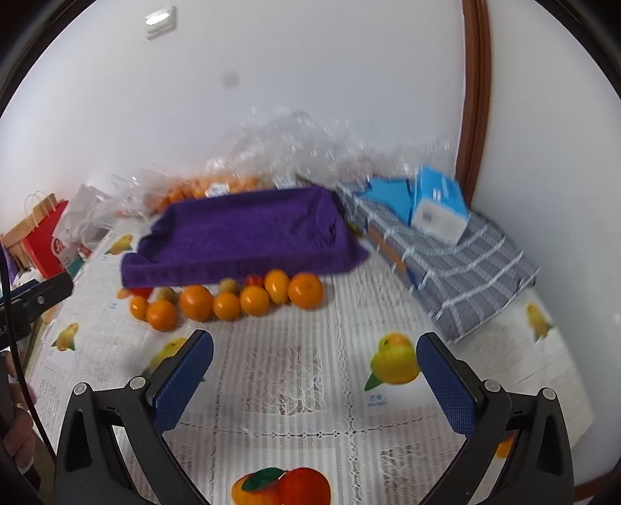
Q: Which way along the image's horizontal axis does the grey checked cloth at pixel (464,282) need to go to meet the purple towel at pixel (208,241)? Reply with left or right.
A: left
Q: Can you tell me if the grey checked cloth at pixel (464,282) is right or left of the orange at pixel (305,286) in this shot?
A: right
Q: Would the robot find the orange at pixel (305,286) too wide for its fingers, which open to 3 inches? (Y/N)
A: N
